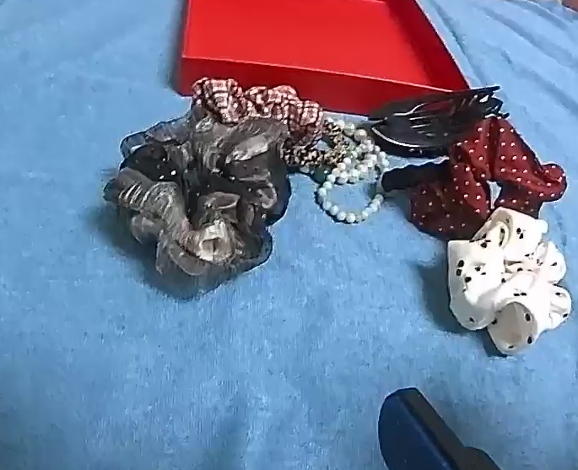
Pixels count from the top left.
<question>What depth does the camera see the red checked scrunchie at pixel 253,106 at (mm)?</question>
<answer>The image puts the red checked scrunchie at pixel 253,106 at a depth of 295 millimetres.</answer>
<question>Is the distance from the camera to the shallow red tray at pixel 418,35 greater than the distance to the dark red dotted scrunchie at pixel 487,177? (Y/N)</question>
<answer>Y</answer>
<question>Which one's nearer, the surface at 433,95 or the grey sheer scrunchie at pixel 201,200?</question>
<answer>Of the surface at 433,95 and the grey sheer scrunchie at pixel 201,200, the lower depth value goes to the grey sheer scrunchie at pixel 201,200.</answer>
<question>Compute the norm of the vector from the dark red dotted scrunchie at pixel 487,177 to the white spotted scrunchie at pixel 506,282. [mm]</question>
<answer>A string stretched from the dark red dotted scrunchie at pixel 487,177 to the white spotted scrunchie at pixel 506,282 would measure 68 millimetres.</answer>
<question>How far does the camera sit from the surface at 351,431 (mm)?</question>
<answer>The surface at 351,431 appears at a camera distance of 231 millimetres.</answer>
